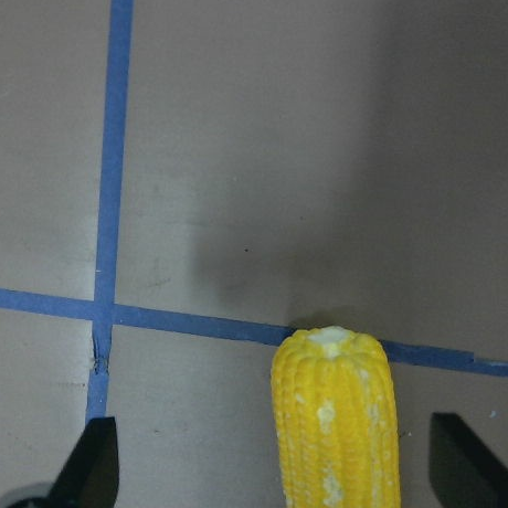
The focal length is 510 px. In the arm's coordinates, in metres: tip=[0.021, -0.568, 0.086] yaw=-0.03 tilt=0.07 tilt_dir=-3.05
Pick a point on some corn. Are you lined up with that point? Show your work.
Corn: pixel (330, 374)
Spot straight below the gripper: (268, 366)
Error right in the image ≈ 0.024 m
Error up in the image ≈ 0.003 m
Image right, in the arm's axes = (cos(yaw), sin(yaw)) = (cos(-0.03), sin(-0.03)) = (1.000, -0.030)
Image up, in the arm's axes = (-sin(yaw), cos(yaw)) = (0.030, 1.000)
Move = error right × image right + error up × image up = 0.024 × (1.000, -0.030) + 0.003 × (0.030, 1.000) = (0.024, 0.002) m
New position = tip + move = (0.021, -0.568) + (0.024, 0.002) = (0.045, -0.566) m
Length of the move = √(0.024² + 0.002²) = 0.024 m
Lined up (within 0.02 m)? 0.024 ≥ 0.02, so no
